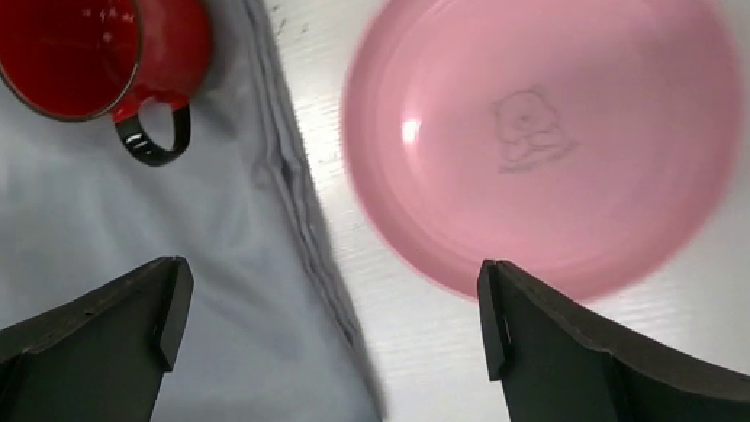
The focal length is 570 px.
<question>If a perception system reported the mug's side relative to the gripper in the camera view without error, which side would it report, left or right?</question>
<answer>left</answer>
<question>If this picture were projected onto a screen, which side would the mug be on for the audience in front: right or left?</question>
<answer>left</answer>
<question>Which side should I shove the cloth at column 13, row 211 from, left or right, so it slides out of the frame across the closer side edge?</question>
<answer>right</answer>
